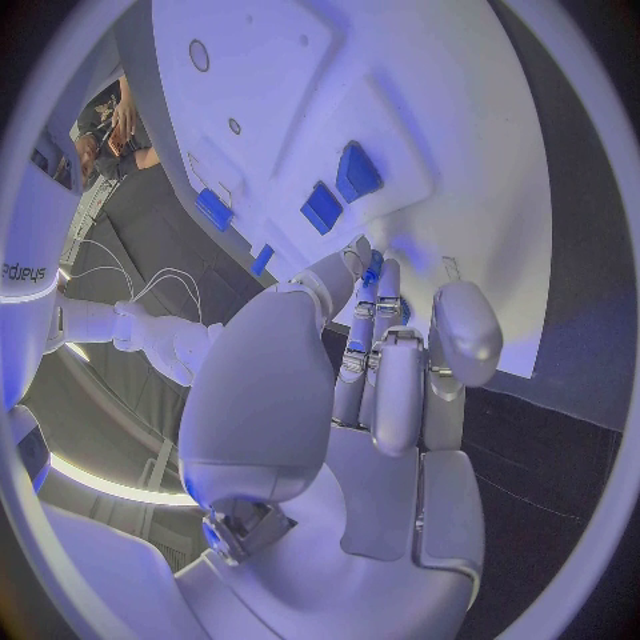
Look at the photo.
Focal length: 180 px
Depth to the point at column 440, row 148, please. Approx. 51 millimetres.
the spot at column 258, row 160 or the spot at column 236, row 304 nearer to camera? The spot at column 258, row 160.
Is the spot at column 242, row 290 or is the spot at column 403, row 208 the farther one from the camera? The spot at column 242, row 290.
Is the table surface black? No, the table surface is white.
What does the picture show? A wrist-camera view of a pale robotic hand reaching over a white table with several small blue pieces on it, with another robot arm and part of a person in the background.
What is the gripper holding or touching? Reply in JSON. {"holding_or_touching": "small blue object at the fingertips"}
